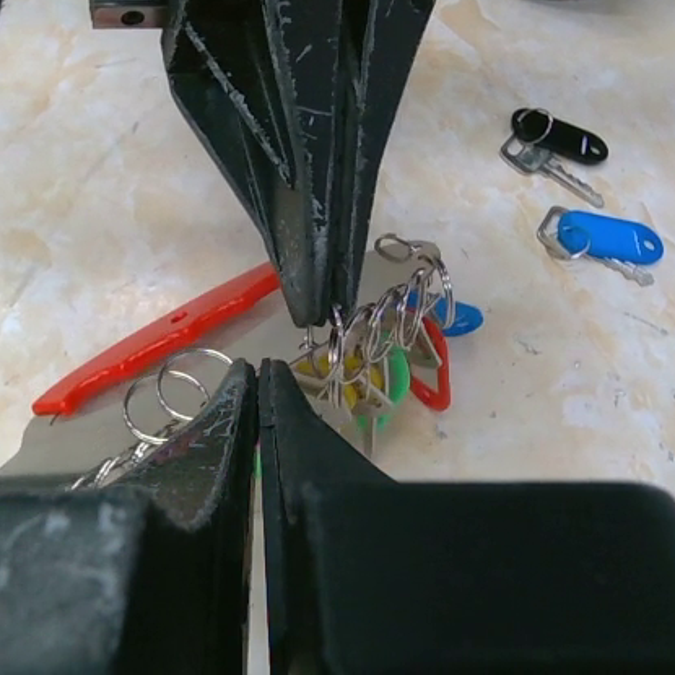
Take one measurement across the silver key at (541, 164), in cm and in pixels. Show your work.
Actual size: about 4.5 cm
Endpoints: (501, 146), (590, 187)
Size in the image = sqrt((590 - 501)^2 + (187 - 146)^2) = 98 px
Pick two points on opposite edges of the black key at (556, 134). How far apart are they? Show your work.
Actual size: about 4.8 cm
Endpoints: (513, 119), (608, 153)
Size in the image = sqrt((608 - 513)^2 + (153 - 119)^2) = 101 px
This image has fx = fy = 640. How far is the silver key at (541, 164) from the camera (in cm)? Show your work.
Depth = focal length * actual size / size in the image = 640 * 4.5 / 98 = 29.4 cm
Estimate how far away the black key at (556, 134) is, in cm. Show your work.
Depth = focal length * actual size / size in the image = 640 * 4.8 / 101 = 30.4 cm
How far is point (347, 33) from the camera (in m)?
0.131
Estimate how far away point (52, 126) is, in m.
0.285
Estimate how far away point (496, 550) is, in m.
0.032
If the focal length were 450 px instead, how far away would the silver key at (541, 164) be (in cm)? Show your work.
Depth = focal length * actual size / size in the image = 450 * 4.5 / 98 = 20.7 cm
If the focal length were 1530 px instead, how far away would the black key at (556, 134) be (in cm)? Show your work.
Depth = focal length * actual size / size in the image = 1530 * 4.8 / 101 = 72.7 cm
